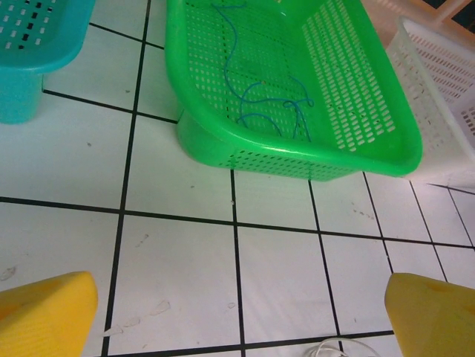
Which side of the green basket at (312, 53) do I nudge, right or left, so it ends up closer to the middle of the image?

Right

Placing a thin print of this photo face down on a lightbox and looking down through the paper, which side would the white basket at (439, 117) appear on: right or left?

Left

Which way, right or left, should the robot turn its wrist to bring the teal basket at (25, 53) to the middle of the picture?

Left

